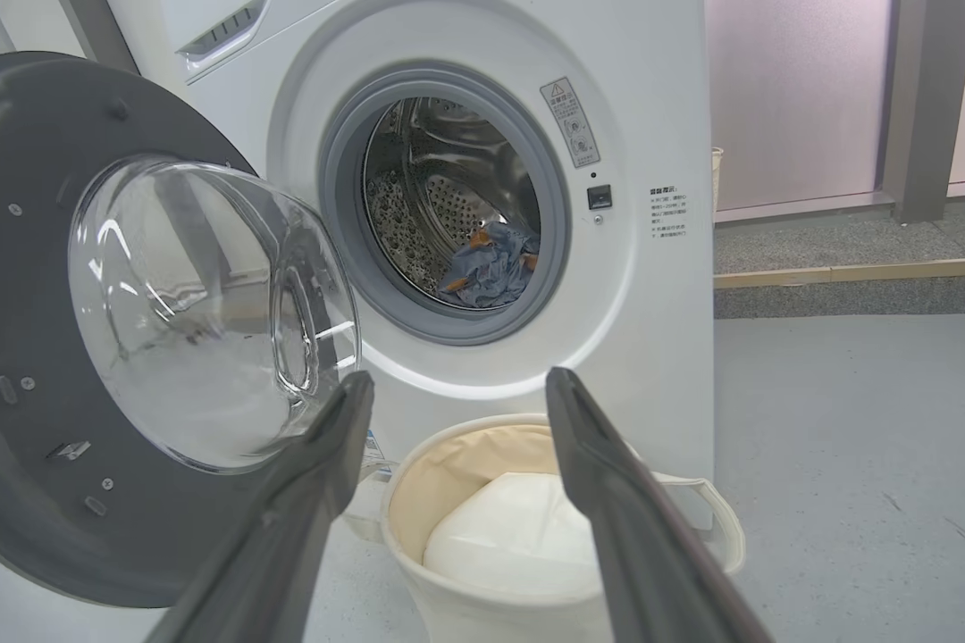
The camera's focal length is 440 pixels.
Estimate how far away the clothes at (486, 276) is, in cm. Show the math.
Real size ≈ 13.8 cm
Edges: (470, 308), (512, 225)
Apparent size = sqrt((512 - 470)^2 + (308 - 225)^2) = 93 px
Depth = focal length * real size / apparent size = 440 * 13.8 / 93 = 65.3 cm
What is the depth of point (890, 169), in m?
0.964
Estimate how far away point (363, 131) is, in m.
0.543
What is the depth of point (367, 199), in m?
0.658
